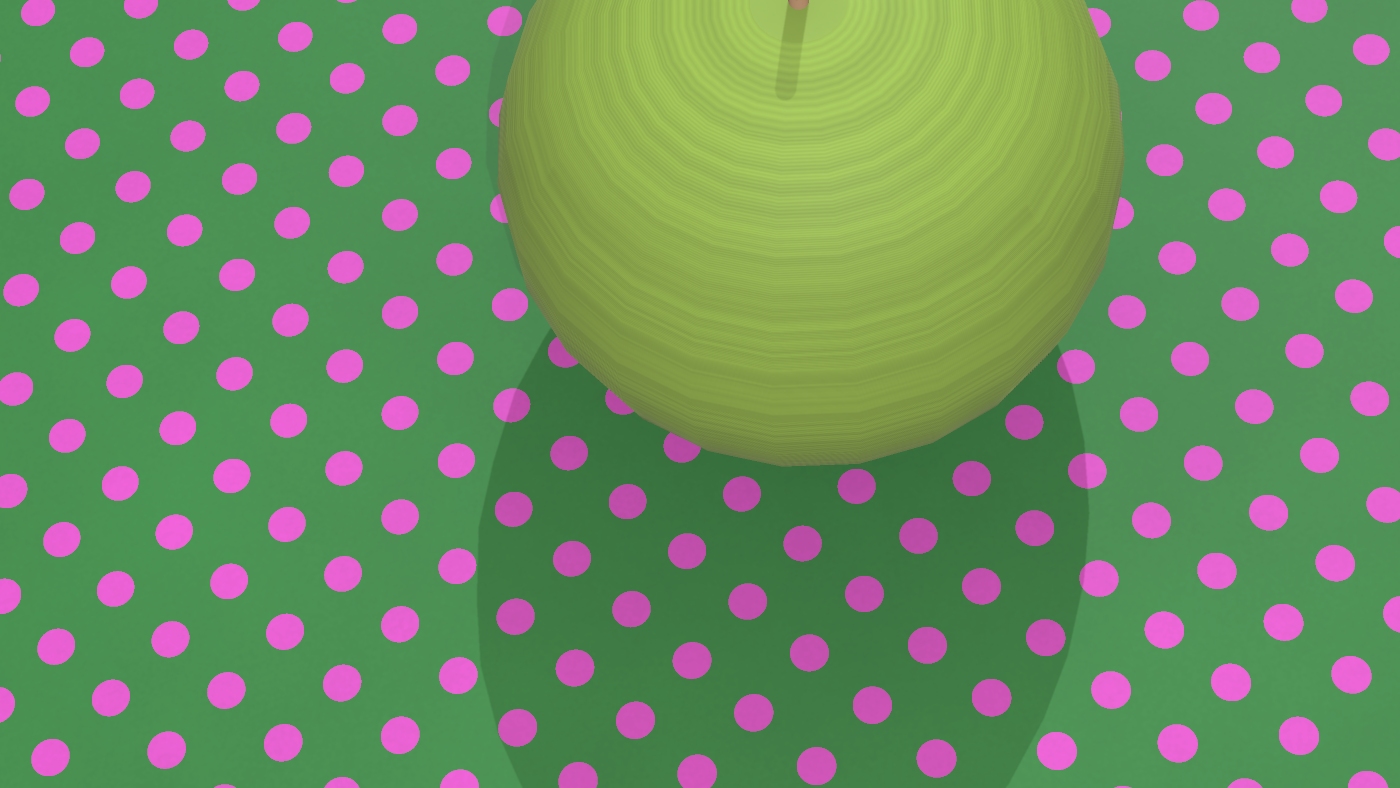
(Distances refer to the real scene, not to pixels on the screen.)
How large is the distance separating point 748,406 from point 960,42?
0.05 meters

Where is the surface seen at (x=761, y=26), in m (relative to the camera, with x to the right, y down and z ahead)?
(0.007, -0.043, 0.345)

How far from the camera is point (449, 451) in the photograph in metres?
0.41

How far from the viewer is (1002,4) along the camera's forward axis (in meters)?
0.35

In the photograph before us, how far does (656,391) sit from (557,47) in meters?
0.04

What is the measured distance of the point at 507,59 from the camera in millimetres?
433

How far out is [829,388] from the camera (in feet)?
1.16

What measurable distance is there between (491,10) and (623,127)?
3.74 inches

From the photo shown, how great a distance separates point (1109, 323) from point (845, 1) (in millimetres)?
83

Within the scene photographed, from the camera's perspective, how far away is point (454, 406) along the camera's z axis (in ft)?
1.34

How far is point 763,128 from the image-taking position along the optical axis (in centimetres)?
34.1

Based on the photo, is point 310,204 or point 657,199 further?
point 310,204

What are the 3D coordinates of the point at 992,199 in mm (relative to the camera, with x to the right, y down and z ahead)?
(35, -23, 346)

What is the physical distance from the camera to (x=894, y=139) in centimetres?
34.2

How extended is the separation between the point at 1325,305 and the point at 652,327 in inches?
4.23

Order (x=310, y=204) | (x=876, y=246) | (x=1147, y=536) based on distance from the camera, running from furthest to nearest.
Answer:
(x=310, y=204) → (x=1147, y=536) → (x=876, y=246)

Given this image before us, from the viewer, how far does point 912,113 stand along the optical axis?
342mm

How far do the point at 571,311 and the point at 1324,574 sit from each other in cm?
10.9

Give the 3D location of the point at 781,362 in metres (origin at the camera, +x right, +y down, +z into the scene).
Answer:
(0.010, -0.004, 0.350)

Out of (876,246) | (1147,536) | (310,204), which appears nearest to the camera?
(876,246)

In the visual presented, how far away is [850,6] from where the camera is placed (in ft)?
1.13

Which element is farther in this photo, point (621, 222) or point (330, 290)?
point (330, 290)
